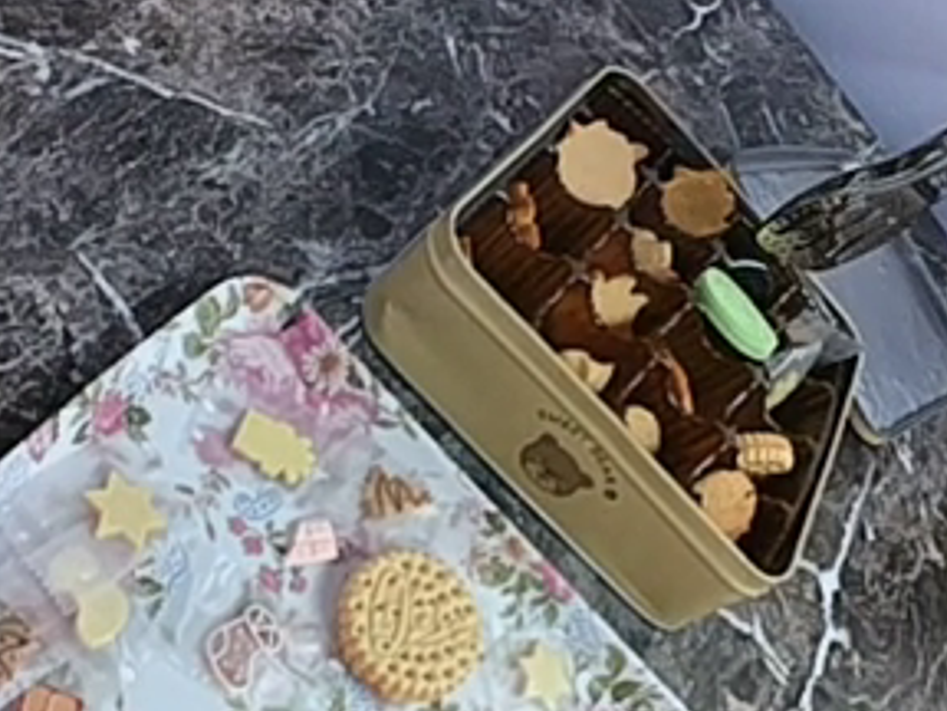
(1) How wide does the golden cookie near (x=406, y=610) measure (millimeters)? Number only.
Solution: 48
